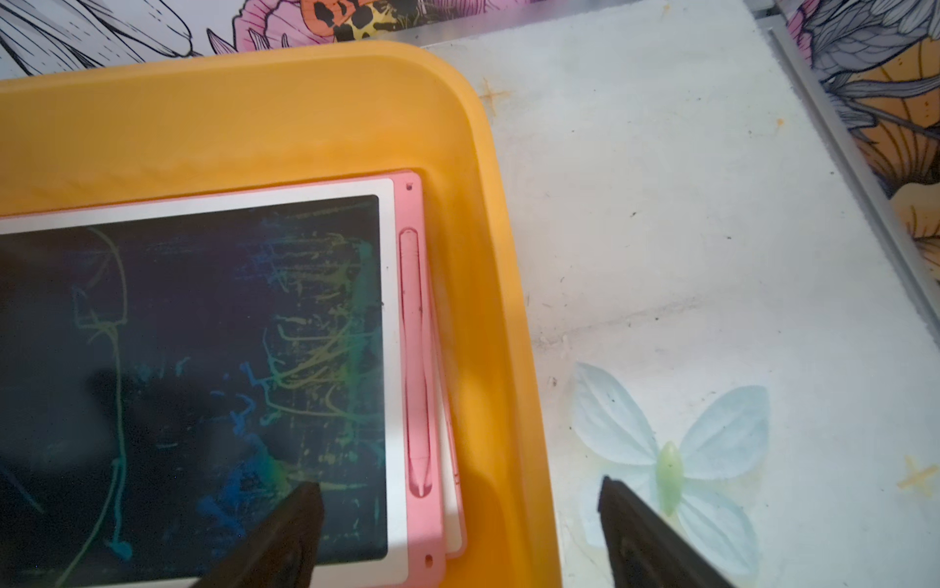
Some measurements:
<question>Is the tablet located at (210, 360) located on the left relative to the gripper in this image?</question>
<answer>yes</answer>
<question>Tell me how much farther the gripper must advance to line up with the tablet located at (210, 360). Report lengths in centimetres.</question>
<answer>about 7.6 cm</answer>
